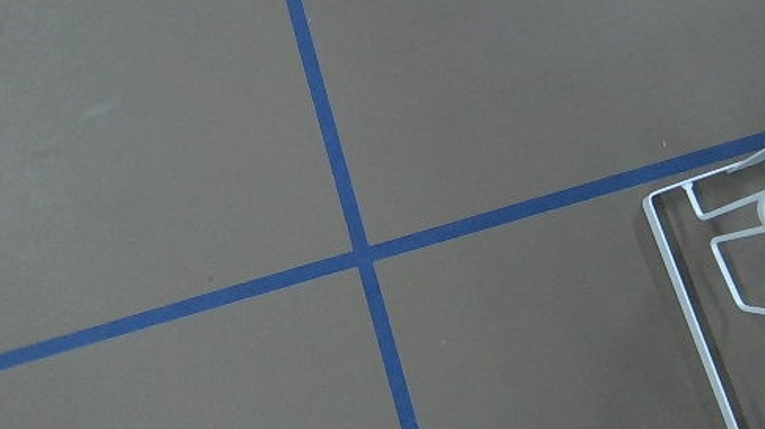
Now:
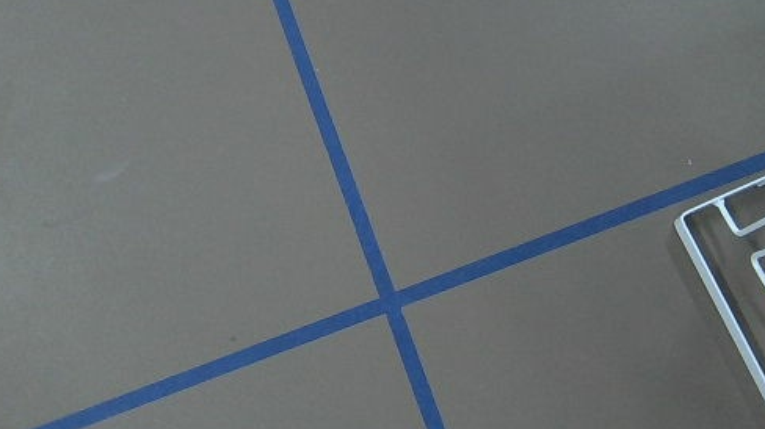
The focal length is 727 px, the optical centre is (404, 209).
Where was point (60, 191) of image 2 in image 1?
[50, 122]
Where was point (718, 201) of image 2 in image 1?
[687, 184]
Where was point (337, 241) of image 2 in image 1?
[317, 193]
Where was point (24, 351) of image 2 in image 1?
[9, 274]
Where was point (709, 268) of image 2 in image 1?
[670, 248]
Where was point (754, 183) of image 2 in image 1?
[724, 170]
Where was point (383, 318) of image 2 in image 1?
[355, 270]
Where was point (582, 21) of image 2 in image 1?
out of view
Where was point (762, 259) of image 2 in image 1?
[722, 244]
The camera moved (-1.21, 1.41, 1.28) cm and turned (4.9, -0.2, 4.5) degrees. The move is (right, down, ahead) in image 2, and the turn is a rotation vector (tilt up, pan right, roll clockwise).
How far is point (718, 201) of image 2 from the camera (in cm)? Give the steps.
In image 1: (687, 184)
Lens distortion: small
Corrected for the turn = (687, 184) rotated by (-4.9, 0.2, -4.5) degrees = (689, 224)
Disparity in x = 689 - 718 = -29 px
Pixels from centre = 689 - 404 = 285 px
Depth = (focal length × move right - pixels from centre × move ahead) / disparity = (727 × (-1.21) - 285 × 1.28) / (-29) = (-879.67 - 364.8) / (-29) = -1244.47 / (-29) = 42.9 cm
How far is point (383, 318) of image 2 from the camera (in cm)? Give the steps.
In image 1: (355, 270)
Lens distortion: small
Corrected for the turn = (355, 270) rotated by (-4.9, 0.2, -4.5) degrees = (364, 337)
Disparity in x = 364 - 383 = -19 px
Pixels from centre = 364 - 404 = -40 px
Depth = (focal length × move right - pixels from centre × move ahead) / disparity = (727 × (-1.21) - (-40) × 1.28) / (-19) = (-879.67 - (-51.2)) / (-19) = -828.47 / (-19) = 43.6 cm
